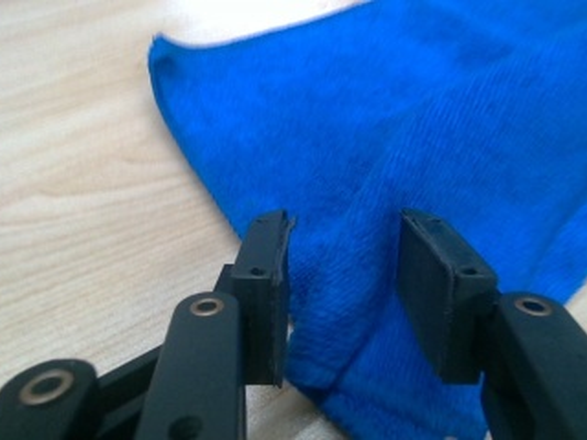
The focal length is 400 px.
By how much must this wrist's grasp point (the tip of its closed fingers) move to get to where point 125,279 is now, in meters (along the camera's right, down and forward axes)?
(-0.065, 0.011, 0.013)

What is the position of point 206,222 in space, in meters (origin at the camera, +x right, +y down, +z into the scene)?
(-0.030, 0.001, 0.138)

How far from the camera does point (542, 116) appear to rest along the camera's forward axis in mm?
123

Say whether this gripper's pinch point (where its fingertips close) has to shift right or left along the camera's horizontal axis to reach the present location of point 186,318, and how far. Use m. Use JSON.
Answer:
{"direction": "left", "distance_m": 0.030}

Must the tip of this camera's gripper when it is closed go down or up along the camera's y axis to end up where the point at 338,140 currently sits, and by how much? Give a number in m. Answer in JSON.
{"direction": "up", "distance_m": 0.039}

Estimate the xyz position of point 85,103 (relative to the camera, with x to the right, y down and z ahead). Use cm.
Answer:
(-8.7, -4.9, 16.8)

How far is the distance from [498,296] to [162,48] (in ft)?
0.507

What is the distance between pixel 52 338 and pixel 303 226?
8.0cm

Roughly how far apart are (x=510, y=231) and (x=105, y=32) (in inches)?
7.83

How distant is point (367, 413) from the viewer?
88 mm

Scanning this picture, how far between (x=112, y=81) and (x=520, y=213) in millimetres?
168

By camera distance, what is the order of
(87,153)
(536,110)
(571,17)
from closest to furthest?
(536,110) → (87,153) → (571,17)

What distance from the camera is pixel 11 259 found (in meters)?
0.129

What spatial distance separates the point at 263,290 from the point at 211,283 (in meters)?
0.058

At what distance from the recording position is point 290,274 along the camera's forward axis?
10.7cm

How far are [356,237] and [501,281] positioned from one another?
4.0cm

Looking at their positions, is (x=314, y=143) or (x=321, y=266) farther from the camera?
(x=314, y=143)

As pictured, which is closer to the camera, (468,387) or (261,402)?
(468,387)

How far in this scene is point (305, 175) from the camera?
0.481ft

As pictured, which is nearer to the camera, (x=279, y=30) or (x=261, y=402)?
(x=261, y=402)

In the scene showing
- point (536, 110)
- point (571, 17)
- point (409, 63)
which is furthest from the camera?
point (571, 17)

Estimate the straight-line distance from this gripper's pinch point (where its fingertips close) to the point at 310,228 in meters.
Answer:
0.013

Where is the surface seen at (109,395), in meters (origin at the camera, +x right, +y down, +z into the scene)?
(-0.028, 0.027, 0.061)

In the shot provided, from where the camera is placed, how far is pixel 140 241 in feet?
0.437

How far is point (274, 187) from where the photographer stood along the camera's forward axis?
143 millimetres

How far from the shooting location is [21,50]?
186 mm

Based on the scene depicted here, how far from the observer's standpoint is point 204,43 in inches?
7.57
